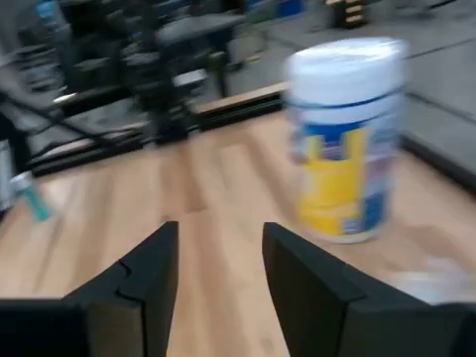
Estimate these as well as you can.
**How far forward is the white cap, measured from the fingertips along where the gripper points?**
around 20.1 centimetres

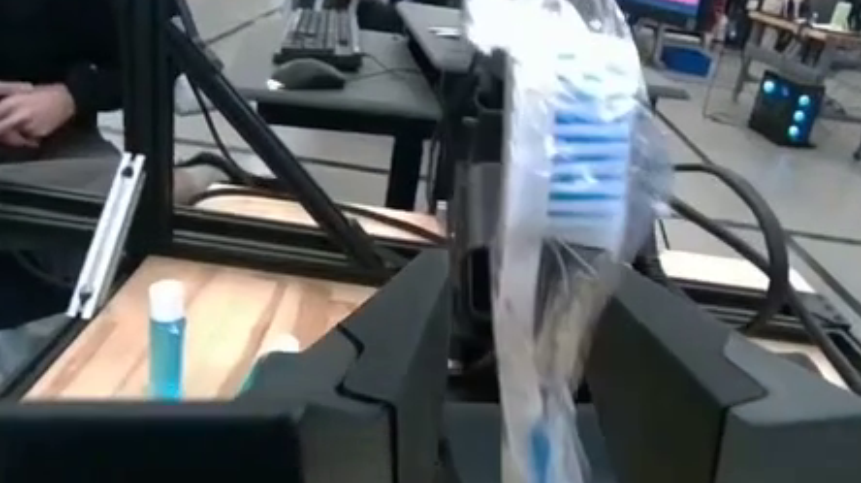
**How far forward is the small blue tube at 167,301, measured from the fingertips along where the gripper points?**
around 27.7 centimetres

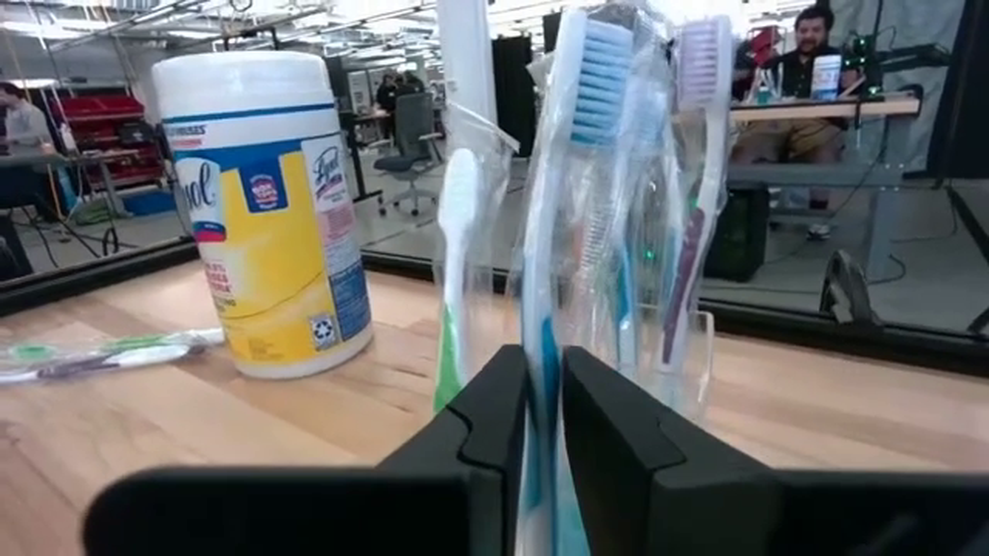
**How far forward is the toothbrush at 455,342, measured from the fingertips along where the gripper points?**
around 3.1 centimetres

